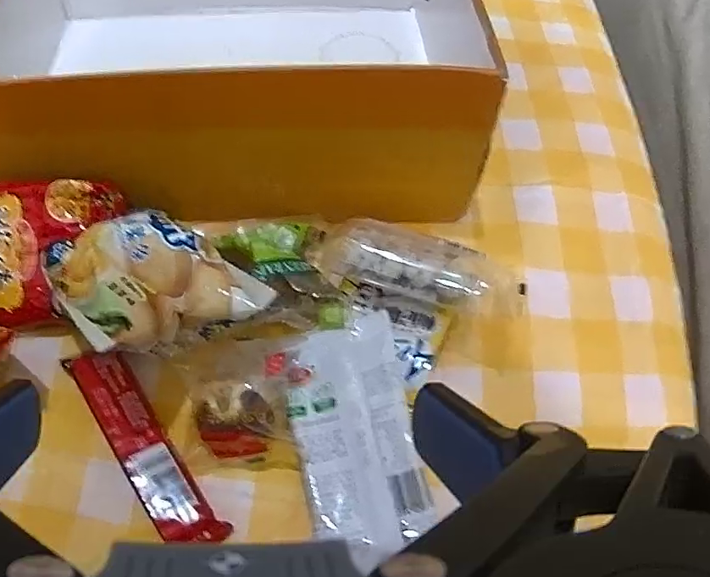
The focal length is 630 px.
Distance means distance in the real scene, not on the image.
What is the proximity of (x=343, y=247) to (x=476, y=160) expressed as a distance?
0.087 metres

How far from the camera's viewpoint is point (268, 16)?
0.470 m

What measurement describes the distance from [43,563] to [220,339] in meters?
0.245

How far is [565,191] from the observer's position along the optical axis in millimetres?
400

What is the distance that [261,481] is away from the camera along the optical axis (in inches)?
11.68

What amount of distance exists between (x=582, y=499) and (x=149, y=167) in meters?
0.291

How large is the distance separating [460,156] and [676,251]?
0.390m

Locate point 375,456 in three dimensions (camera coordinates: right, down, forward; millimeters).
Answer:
(11, 79, 292)

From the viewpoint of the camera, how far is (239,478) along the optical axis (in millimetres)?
297

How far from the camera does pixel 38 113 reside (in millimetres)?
280

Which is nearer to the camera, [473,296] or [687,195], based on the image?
[473,296]

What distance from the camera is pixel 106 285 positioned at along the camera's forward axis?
251 millimetres

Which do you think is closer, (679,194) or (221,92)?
(221,92)

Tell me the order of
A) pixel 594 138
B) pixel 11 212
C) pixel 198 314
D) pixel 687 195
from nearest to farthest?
1. pixel 198 314
2. pixel 11 212
3. pixel 594 138
4. pixel 687 195

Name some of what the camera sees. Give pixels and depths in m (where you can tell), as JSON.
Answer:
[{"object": "slim red bar", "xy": [146, 448], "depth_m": 0.283}, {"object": "clear packet", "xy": [356, 448]}]

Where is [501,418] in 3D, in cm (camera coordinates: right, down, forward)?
(7.8, 6.8, 32.1)

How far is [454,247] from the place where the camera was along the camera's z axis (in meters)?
0.345

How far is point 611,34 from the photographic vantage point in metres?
0.752
